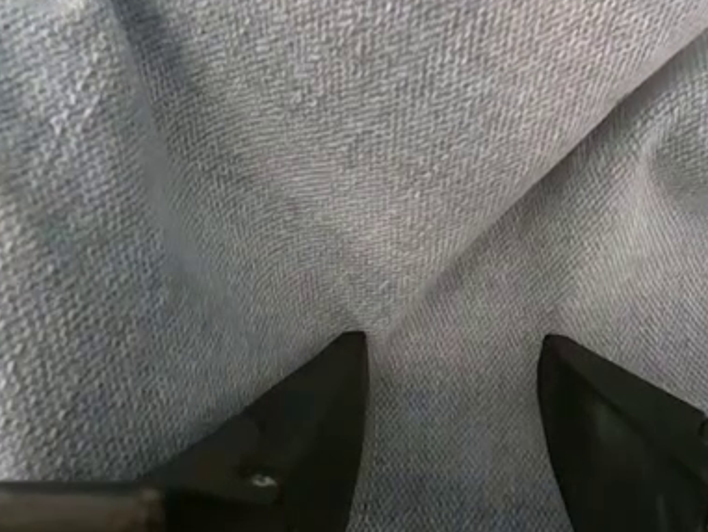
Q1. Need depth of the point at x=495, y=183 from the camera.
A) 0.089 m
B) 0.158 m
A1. A) 0.089 m

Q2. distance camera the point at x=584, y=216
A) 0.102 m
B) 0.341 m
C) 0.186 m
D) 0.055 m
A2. A) 0.102 m

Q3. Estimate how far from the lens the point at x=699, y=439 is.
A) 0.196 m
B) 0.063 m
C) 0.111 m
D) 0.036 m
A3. B) 0.063 m

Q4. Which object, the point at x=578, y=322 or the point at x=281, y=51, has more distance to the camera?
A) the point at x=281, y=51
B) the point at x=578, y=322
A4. B) the point at x=578, y=322

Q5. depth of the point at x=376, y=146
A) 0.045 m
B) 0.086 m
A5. B) 0.086 m

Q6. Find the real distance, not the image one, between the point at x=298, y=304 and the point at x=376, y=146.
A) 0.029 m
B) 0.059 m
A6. A) 0.029 m

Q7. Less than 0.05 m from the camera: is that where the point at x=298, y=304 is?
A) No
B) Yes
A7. A) No

